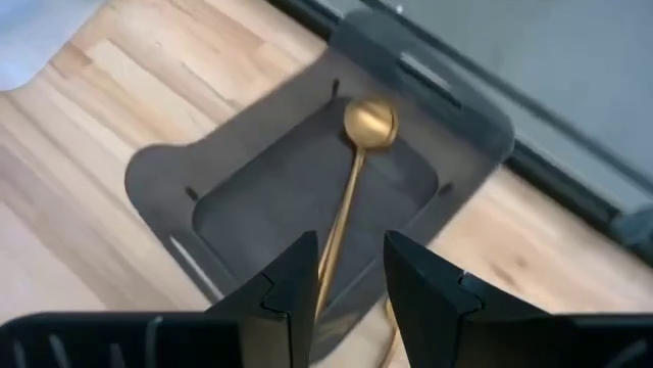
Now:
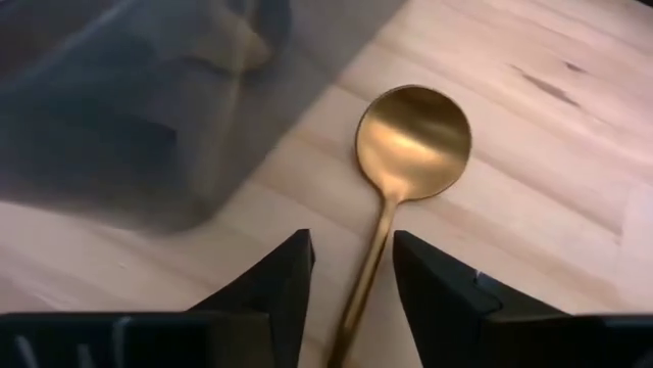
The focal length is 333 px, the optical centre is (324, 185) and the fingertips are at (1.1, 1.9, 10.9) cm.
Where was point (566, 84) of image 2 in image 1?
[515, 274]
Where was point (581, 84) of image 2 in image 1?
[523, 275]
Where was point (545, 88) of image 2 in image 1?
[500, 274]
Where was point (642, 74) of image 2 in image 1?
[562, 274]
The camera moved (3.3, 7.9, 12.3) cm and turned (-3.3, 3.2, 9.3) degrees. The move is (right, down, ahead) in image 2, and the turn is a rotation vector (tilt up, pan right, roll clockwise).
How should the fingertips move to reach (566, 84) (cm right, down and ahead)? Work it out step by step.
Same point in image 1: (515, 274)
Lens distortion: small
With the camera's turn undone = (515, 274) rotated by (3.3, -3.2, -9.3) degrees = (499, 222)
Parallax in y = 222 - 84 = 138 px
Pixels from centre = 222 - 185 = 37 px
Depth = (focal length · move down - pixels from centre · move ahead) / parallax = (333 · 7.9 - 37 · 12.3) / 138 = (2630.7 - 455.1) / 138 = 2175.6 / 138 = 15.8 cm
Right of the camera ≈ 11.7 cm
Down from the camera ≈ -4.9 cm
Offset = (right, down, depth) - fingertips = (11.7, -4.9, 15.8) - (1.1, 1.9, 10.9) = (10.6, -6.8, 4.9) cm
Would the fingertips close on that exact spot? no
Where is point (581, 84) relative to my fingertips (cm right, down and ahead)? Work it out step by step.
Same point in image 1: (523, 275)
Lens distortion: small
With the camera's turn undone = (523, 275) rotated by (3.3, -3.2, -9.3) degrees = (506, 222)
Parallax in y = 222 - 84 = 138 px
Pixels from centre = 222 - 185 = 37 px
Depth = (focal length · move down - pixels from centre · move ahead) / parallax = (333 · 7.9 - 37 · 12.3) / 138 = (2630.7 - 455.1) / 138 = 2175.6 / 138 = 15.8 cm
Right of the camera ≈ 12.3 cm
Down from the camera ≈ -4.9 cm
Offset = (right, down, depth) - fingertips = (12.3, -4.9, 15.8) - (1.1, 1.9, 10.9) = (11.2, -6.8, 4.9) cm
Would the fingertips close on that exact spot? no
